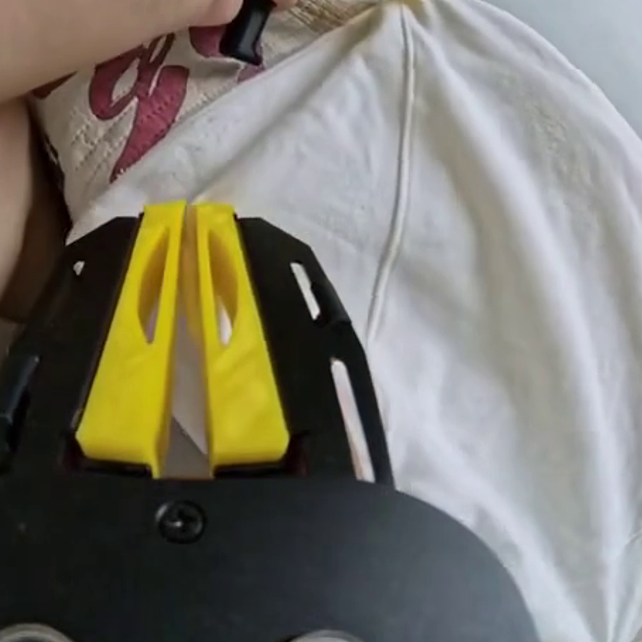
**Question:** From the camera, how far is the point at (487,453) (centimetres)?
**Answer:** Maybe 23.9 centimetres.

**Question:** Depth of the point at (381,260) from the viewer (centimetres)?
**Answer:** It's about 23.6 centimetres away.

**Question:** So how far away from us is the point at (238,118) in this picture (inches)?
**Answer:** 9.0 inches, roughly.

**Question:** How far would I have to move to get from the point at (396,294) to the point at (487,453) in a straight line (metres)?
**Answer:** 0.111 metres or so.

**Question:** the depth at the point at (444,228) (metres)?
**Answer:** Roughly 0.250 metres.

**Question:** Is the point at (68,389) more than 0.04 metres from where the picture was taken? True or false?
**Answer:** True.

